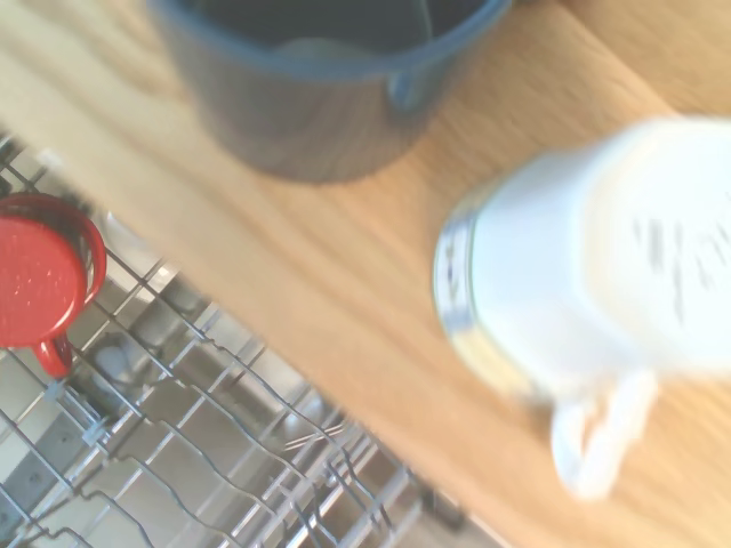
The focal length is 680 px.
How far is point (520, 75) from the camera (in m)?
0.230
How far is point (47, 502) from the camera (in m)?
0.479
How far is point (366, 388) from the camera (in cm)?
21.6
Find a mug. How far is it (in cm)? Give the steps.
Position in the image: (51, 246)
Endpoints: (53, 196), (53, 376)
Apparent span = 376 - 196 = 180 px
Actual span ≈ 11.4 cm
Depth = focal length · actual span / apparent span = 680 · 11.4 / 180 = 43.1 cm
